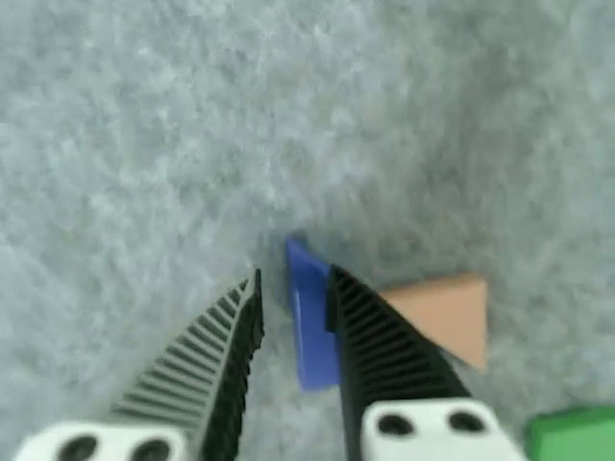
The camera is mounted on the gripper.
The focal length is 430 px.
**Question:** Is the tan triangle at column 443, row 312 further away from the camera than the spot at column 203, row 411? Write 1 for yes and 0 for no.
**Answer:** 1

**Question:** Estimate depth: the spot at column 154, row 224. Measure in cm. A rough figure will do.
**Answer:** 12 centimeters

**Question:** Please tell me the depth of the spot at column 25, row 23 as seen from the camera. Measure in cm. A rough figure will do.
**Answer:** 11 centimeters

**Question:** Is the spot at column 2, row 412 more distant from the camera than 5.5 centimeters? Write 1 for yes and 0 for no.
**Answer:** 1

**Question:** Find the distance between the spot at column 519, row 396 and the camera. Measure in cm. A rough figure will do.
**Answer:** 15 centimeters

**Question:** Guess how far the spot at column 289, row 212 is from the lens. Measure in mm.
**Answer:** 127 millimeters

